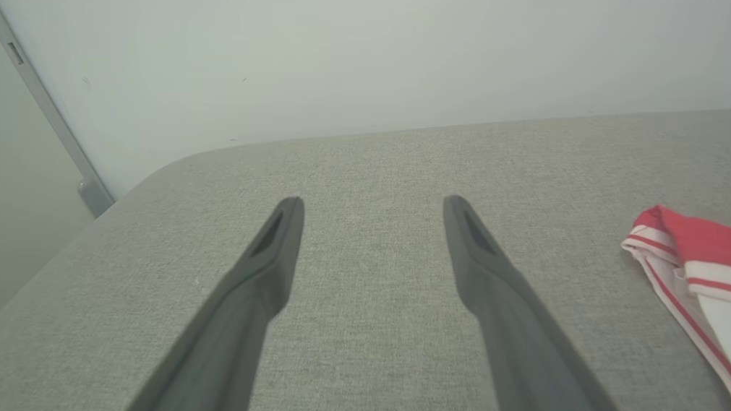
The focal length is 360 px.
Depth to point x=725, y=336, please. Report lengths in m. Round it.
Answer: 0.16 m.
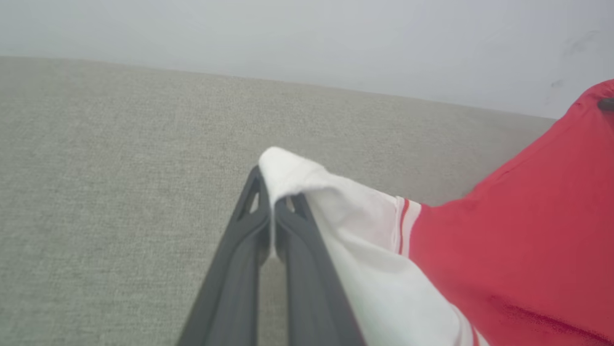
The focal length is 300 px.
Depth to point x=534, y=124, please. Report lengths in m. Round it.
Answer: 0.49 m.
